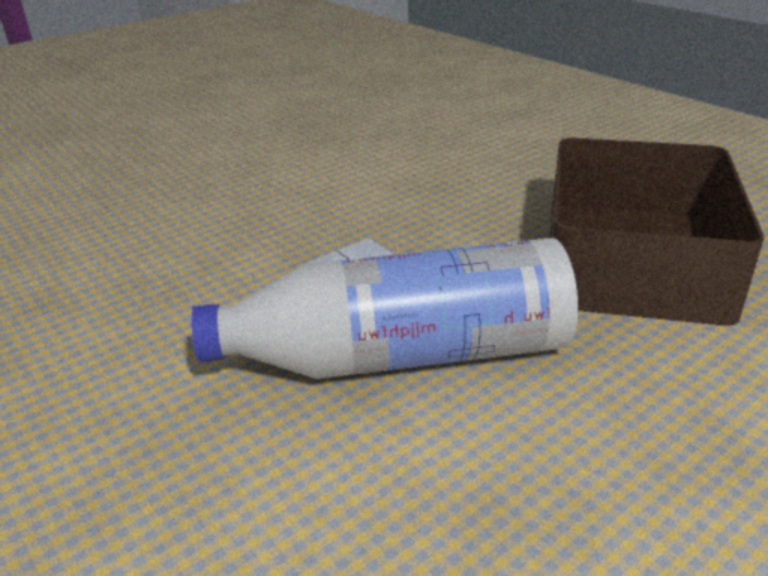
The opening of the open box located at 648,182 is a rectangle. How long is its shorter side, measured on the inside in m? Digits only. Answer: 0.11
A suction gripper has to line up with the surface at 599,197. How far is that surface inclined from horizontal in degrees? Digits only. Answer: 90
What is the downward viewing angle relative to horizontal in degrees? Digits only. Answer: 33
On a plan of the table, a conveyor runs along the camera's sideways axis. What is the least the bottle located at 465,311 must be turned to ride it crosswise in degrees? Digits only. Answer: 82
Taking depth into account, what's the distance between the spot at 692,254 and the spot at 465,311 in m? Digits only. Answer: 0.14
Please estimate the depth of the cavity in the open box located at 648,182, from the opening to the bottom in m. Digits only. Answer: 0.05
